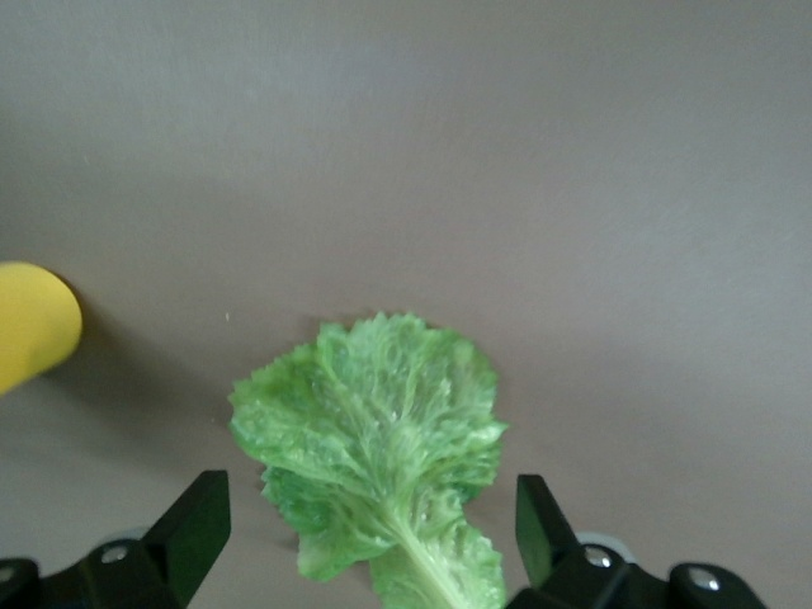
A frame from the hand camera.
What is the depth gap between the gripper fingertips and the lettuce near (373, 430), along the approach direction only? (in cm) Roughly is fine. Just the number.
4

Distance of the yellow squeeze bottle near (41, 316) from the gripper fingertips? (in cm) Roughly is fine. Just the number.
14

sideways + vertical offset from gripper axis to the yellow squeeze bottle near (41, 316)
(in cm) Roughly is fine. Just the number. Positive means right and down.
(-13, -5)

